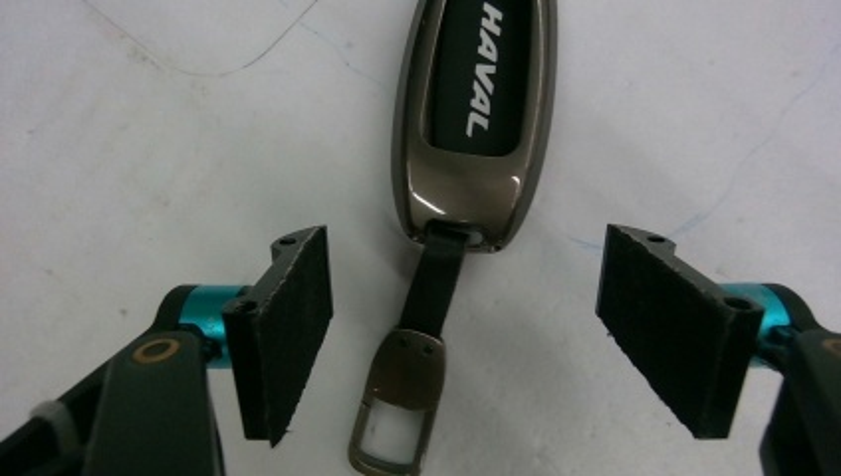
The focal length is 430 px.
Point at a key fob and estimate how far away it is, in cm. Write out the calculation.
Pixel: (477, 80)
Opposite edges: (395, 115), (547, 129)
Size in the image = √((547 - 395)² + (129 - 115)²) = 153 px
True size ≈ 3.9 cm
Depth = focal length × true size / size in the image = 430 × 3.9 / 153 = 11.0 cm
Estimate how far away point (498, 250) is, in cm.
11.3
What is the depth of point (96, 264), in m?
0.129
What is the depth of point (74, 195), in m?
0.131
